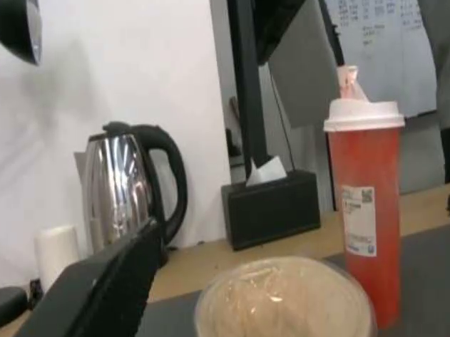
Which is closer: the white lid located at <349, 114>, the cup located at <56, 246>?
white lid

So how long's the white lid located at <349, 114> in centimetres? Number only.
7.2

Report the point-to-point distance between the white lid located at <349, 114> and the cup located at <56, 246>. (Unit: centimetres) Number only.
54.9

